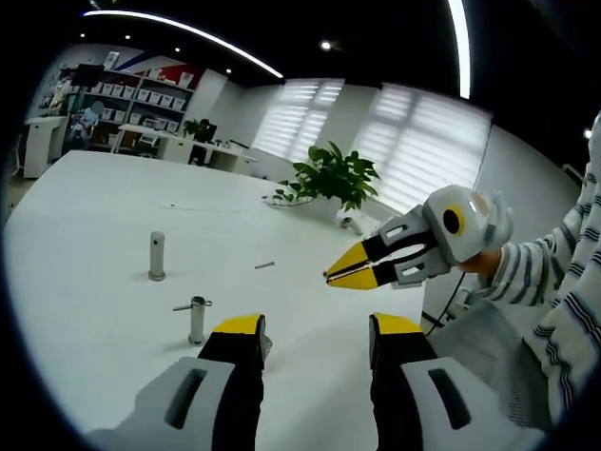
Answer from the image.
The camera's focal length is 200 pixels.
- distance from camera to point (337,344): 9.7 inches
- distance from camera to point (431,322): 72.6 inches
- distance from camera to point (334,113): 113.9 inches
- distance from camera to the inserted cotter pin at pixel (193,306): 5.9 inches
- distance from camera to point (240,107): 183.8 inches
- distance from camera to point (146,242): 10.7 inches
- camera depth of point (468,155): 67.2 inches
